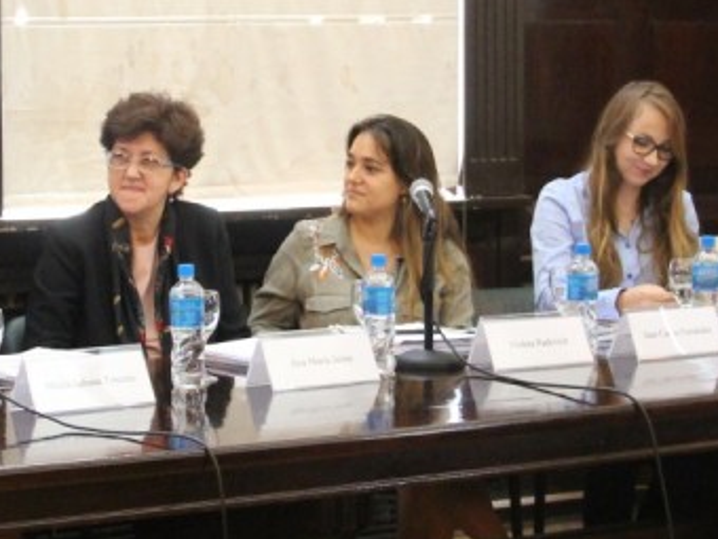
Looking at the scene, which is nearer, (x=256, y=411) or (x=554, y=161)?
(x=256, y=411)

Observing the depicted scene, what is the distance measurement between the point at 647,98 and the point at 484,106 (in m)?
1.38

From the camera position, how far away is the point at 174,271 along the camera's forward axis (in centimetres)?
418

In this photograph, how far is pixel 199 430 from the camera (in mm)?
2974

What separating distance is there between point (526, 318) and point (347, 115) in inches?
87.8

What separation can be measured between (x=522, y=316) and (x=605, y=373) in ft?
0.62

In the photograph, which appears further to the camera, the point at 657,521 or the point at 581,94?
the point at 581,94

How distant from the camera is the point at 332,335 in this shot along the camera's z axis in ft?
11.5

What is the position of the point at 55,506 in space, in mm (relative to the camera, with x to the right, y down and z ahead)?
(-400, 312, 2709)

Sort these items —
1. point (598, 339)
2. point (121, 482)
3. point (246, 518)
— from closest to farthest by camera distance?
point (121, 482)
point (246, 518)
point (598, 339)

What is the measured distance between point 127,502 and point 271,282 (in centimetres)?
160

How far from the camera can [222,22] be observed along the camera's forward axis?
5574 mm

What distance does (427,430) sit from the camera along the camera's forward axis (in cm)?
302

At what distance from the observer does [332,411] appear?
10.4 feet

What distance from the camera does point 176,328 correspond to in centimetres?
345

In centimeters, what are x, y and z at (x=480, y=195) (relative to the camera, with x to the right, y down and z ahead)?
(35, -21, 594)

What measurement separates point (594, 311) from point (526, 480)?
183 cm

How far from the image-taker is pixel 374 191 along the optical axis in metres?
4.30

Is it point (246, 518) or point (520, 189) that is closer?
point (246, 518)

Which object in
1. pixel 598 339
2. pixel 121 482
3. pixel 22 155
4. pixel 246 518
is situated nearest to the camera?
pixel 121 482

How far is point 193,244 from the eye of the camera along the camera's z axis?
13.8 feet

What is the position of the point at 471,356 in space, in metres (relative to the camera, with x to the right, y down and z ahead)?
(0.20, 0.15, 3.66)

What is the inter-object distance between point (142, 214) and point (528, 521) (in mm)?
1789
